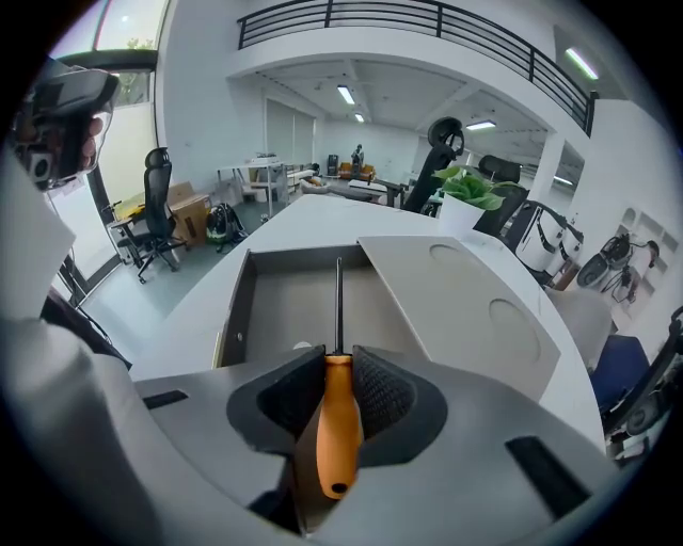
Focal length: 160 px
**Can the camera see the white table right now?**
yes

**The spot at pixel x=279, y=130 farther than the open container at x=240, y=310 by? Write "unknown" for anything that's not in the picture.**
roughly 311.7 centimeters

**I'd like the distance from the camera to the spot at pixel x=344, y=192.**
roughly 73.7 centimeters

**closest to cam between the spot at pixel x=227, y=179 and the spot at pixel x=345, y=408?**
the spot at pixel x=345, y=408

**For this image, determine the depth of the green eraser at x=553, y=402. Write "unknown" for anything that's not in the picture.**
unknown

